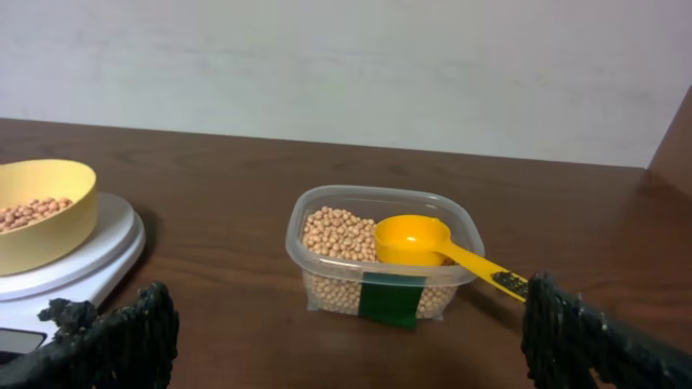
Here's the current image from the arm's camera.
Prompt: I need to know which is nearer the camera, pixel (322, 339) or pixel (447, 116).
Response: Pixel (322, 339)

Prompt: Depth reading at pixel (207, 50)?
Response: 54.8 cm

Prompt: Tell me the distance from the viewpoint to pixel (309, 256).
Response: 25.9 cm

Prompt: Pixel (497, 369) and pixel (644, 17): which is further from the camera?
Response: Pixel (644, 17)

